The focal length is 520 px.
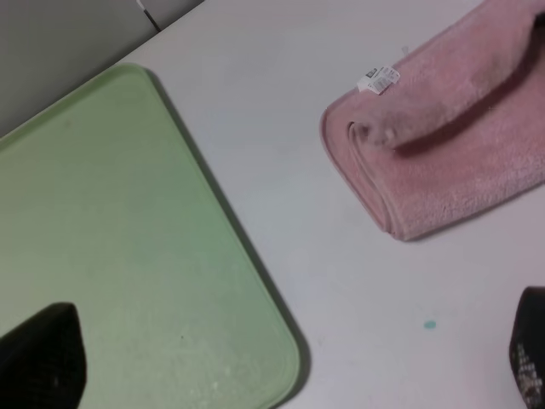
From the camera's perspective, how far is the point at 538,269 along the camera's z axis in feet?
1.307

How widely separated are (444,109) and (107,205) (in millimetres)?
353

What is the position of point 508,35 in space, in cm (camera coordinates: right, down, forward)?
(19.9, -13.8, 44.0)

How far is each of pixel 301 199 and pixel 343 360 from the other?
15.3 cm

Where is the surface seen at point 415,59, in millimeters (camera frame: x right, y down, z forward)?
(133, -131, 486)

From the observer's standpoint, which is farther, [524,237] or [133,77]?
[133,77]

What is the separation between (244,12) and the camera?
61.7 cm

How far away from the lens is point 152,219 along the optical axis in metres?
0.534

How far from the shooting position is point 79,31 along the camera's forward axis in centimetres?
59.0

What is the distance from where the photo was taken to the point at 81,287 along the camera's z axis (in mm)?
522

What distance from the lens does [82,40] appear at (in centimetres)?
60.1

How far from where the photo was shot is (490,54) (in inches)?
17.55

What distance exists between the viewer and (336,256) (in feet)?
1.492

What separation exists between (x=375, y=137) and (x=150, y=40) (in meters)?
0.351

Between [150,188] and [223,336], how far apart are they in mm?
186

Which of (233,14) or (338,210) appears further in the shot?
(233,14)

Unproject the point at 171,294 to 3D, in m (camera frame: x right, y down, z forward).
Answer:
(-0.094, 0.089, 0.488)

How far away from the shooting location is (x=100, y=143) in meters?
0.604

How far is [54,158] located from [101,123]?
0.068 m

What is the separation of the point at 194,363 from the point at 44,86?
38.5 centimetres
